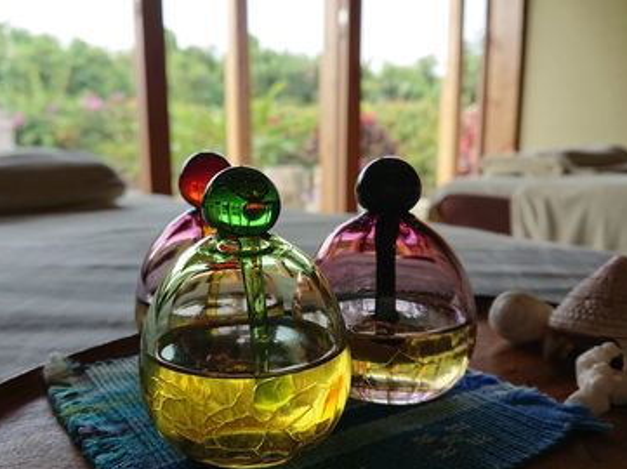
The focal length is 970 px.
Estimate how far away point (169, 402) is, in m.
0.373
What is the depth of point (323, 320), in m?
0.389
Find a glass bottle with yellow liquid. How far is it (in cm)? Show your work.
Location: (245, 337)
Opposite edges: (238, 167), (249, 466)
Apparent size = √((249 − 238)² + (466 − 167)²) = 299 px
Actual size ≈ 11.6 cm
Depth = focal length × actual size / apparent size = 970 × 11.6 / 299 = 37.6 cm
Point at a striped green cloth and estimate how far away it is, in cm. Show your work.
Location: (346, 457)
Opposite edges: (59, 421), (607, 426)
Apparent size = √((607 − 59)² + (426 − 421)²) = 548 px
Actual size ≈ 22.9 cm
Depth = focal length × actual size / apparent size = 970 × 22.9 / 548 = 40.5 cm
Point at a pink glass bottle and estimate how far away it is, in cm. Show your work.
Location: (398, 292)
Opposite edges: (374, 162), (419, 402)
Apparent size = √((419 − 374)² + (402 − 162)²) = 244 px
Actual size ≈ 11.3 cm
Depth = focal length × actual size / apparent size = 970 × 11.3 / 244 = 44.9 cm
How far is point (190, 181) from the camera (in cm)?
48.0
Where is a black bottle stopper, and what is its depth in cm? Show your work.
Location: (389, 209)
Opposite edges: (384, 320), (389, 157)
Apparent size = √((389 − 384)² + (320 − 157)²) = 163 px
Actual size ≈ 7.3 cm
Depth = focal length × actual size / apparent size = 970 × 7.3 / 163 = 43.4 cm
